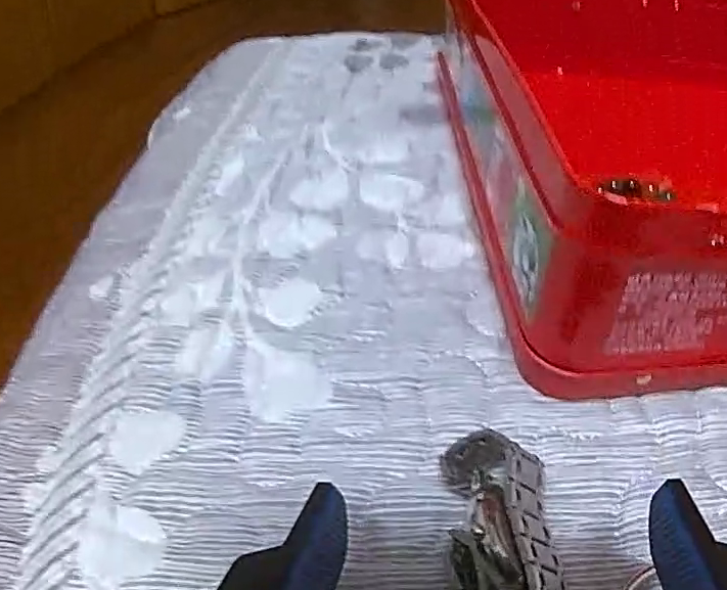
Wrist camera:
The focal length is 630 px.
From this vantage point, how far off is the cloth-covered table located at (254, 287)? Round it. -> approximately 20 cm
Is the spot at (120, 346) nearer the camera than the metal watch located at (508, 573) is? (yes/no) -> no
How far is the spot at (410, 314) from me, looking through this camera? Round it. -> approximately 20 cm
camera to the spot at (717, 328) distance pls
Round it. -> approximately 15 cm
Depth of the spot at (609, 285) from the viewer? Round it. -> approximately 14 cm
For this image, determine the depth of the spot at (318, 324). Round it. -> approximately 19 cm
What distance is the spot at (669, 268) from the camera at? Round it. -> approximately 13 cm
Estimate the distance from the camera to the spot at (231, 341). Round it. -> approximately 19 cm
